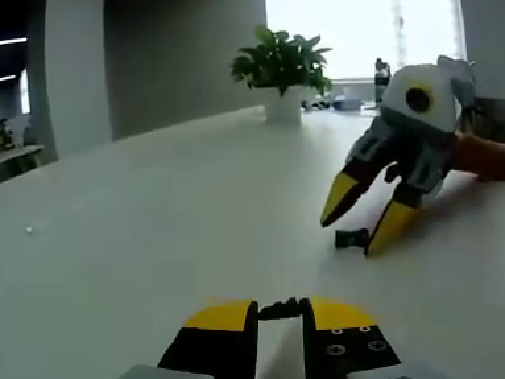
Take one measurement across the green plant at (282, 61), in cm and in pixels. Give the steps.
Physical size ≈ 33.0 cm
Edge pixels: (242, 54), (323, 69)
Apparent size = √((323 − 242)² + (69 − 54)²) = 82 px
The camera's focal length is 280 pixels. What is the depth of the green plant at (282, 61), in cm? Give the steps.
Depth = focal length × physical size ÷ apparent size = 280 × 33.0 ÷ 82 = 112.7 cm
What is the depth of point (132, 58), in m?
3.192
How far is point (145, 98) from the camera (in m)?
3.274
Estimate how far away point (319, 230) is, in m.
0.261
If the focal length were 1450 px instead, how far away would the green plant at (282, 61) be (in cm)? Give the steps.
Depth = focal length × physical size ÷ apparent size = 1450 × 33.0 ÷ 82 = 583.5 cm
